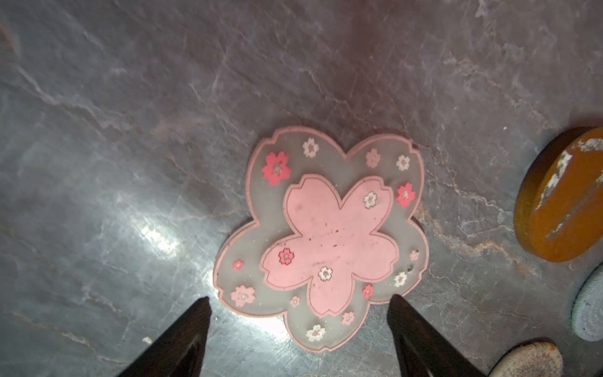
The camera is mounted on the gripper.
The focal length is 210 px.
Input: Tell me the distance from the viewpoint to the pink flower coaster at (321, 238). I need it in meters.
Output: ~0.144 meters
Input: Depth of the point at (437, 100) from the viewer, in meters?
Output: ~0.139 meters
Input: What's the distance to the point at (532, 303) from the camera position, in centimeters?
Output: ~21.4 centimeters
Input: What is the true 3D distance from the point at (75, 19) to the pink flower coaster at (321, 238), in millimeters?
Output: ~160 millimeters
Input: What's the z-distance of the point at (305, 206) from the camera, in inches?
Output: ~5.3 inches
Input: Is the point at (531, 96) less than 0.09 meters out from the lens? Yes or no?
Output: No
